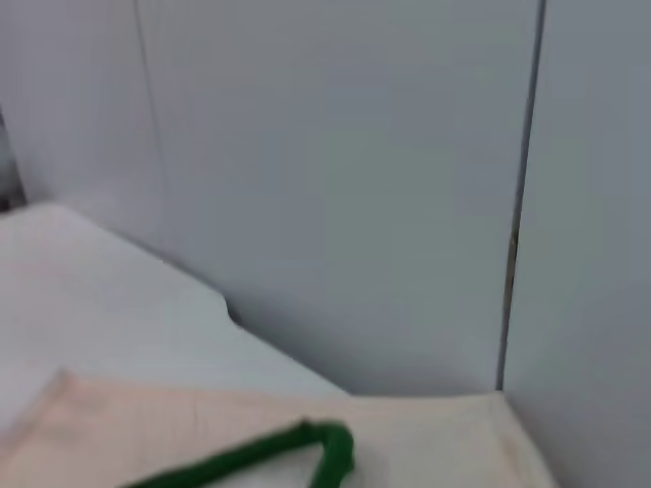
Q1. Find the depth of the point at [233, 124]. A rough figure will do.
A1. 51 centimeters

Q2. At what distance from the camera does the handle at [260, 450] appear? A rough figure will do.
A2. 41 centimeters

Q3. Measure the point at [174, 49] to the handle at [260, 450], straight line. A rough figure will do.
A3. 34 centimeters

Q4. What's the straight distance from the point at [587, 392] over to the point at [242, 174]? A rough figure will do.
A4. 31 centimeters

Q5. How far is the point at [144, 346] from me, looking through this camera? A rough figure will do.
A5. 54 centimeters

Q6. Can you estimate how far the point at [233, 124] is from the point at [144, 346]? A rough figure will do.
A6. 21 centimeters

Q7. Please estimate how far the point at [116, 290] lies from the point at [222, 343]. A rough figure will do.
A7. 16 centimeters

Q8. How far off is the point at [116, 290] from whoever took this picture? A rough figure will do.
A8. 63 centimeters

